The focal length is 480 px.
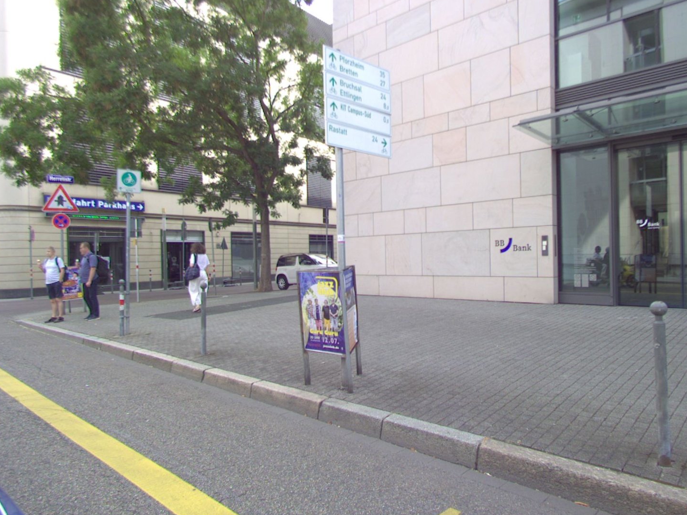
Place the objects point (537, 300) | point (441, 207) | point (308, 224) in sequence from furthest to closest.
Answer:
point (308, 224)
point (441, 207)
point (537, 300)

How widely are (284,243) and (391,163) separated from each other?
24.1 metres

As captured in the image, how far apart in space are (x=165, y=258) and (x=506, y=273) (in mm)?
21226

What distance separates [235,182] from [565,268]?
575 inches

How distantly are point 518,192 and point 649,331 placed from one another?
4.61m

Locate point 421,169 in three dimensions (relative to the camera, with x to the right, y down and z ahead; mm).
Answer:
(2092, -2264, 12555)

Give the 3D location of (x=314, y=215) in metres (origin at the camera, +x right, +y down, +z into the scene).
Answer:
(-2.34, -3.34, 39.13)

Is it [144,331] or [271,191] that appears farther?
[271,191]

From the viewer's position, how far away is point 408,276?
42.4ft

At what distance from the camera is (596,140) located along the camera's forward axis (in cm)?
949

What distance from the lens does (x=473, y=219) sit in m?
11.5

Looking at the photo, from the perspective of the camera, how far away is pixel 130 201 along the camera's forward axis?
27.5m

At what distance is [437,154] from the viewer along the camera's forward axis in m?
12.1

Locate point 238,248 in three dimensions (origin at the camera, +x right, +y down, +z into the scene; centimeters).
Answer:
(-724, -58, 3366)

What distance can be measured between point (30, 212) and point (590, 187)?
29133 mm

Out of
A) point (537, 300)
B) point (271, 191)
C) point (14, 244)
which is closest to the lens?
point (537, 300)

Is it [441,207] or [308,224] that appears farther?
[308,224]

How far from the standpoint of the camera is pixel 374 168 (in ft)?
45.1

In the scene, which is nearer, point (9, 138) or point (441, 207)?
point (441, 207)

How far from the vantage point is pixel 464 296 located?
1171cm

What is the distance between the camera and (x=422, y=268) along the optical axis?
496 inches

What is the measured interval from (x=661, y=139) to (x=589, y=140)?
1297 mm

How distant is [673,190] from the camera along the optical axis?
23485 mm
